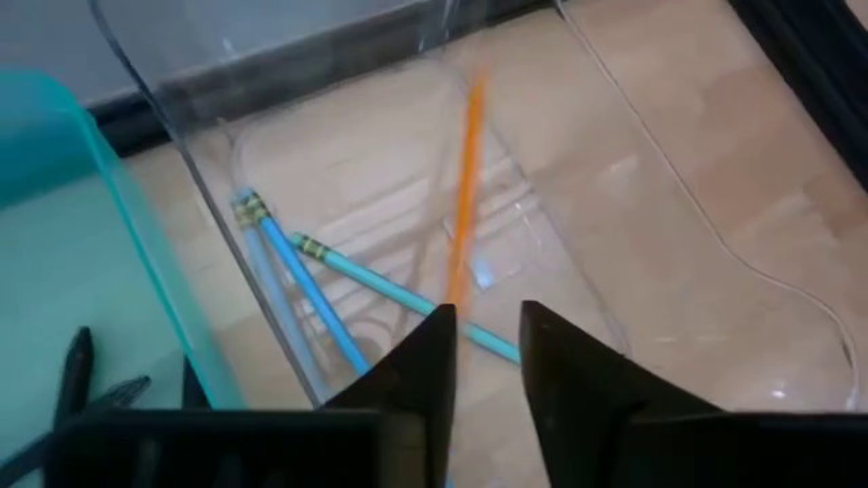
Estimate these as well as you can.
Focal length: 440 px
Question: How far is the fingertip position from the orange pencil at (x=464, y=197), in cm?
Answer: approx. 15.0 centimeters

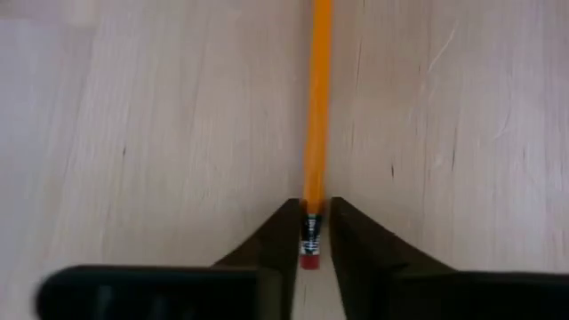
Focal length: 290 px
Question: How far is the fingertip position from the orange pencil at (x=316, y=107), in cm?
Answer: approx. 4.2 centimeters

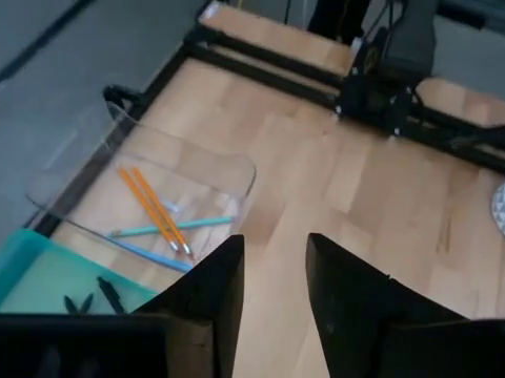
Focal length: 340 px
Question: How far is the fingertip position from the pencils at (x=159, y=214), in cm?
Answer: approx. 42.2 centimeters

